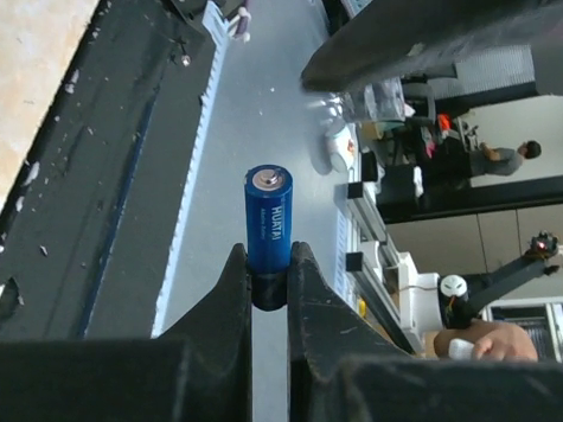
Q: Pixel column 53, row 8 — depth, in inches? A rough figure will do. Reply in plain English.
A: Pixel column 53, row 8 has a depth from the camera of 11 inches.
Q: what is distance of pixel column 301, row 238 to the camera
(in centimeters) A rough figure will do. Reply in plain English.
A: The camera is separated from pixel column 301, row 238 by 59 centimeters.
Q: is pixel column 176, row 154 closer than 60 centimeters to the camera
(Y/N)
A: Y
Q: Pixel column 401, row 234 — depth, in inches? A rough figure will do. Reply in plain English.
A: The camera is separated from pixel column 401, row 234 by 190 inches.
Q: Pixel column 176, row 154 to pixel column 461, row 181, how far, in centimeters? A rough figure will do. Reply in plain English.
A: A straight line from pixel column 176, row 154 to pixel column 461, row 181 would be 463 centimeters long.
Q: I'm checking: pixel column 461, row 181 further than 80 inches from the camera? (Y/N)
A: Y
